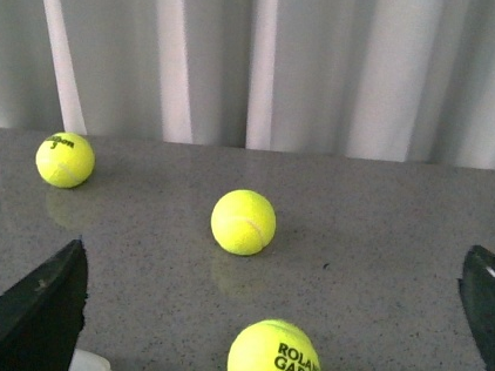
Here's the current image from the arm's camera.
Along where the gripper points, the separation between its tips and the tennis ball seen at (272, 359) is 12.5 cm.
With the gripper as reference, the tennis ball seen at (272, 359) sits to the right.
